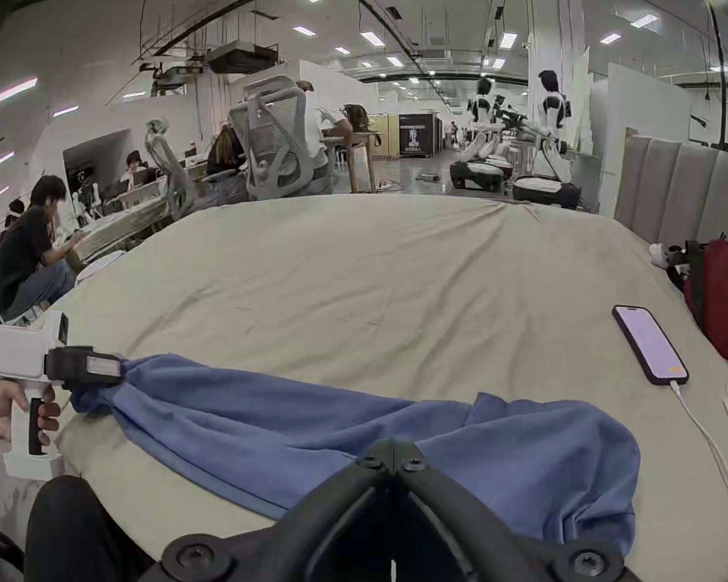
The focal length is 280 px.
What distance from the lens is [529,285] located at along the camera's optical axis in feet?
1.35

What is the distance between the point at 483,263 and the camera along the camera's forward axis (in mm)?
483

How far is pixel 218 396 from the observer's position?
24.7 cm

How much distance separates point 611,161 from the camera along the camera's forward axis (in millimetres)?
1894

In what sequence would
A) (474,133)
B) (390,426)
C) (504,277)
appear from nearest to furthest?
(390,426) < (504,277) < (474,133)

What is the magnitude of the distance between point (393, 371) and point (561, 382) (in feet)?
0.61

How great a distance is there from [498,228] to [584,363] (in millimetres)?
477

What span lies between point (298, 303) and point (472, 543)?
40.2 cm

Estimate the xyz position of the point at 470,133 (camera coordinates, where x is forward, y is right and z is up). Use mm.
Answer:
(3264, 1345, 2150)

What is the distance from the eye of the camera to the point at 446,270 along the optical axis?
18.56 inches

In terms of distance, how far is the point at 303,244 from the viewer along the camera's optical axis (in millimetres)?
640

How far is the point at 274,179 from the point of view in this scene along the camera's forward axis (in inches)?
57.57

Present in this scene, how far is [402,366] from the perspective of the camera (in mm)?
293

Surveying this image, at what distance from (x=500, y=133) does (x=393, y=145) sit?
423.9 centimetres

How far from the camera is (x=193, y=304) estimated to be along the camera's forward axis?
46.0cm

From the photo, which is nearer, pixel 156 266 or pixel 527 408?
pixel 527 408

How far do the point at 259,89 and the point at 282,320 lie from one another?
1.48 meters

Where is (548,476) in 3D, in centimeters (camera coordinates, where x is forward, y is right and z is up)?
(13.7, 12.5, -12.8)

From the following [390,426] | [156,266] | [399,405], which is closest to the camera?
[390,426]

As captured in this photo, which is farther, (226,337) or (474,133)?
(474,133)

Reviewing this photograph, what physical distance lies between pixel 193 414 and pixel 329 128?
6.177 feet

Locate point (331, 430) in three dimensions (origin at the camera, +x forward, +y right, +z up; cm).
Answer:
(20.3, -2.8, -10.8)

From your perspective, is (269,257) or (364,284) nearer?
(364,284)
